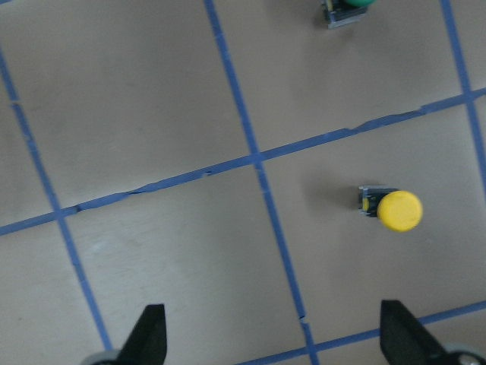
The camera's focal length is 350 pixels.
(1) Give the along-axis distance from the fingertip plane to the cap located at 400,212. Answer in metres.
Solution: 0.165 metres from the fingertips.
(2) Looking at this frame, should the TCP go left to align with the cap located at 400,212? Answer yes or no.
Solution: no
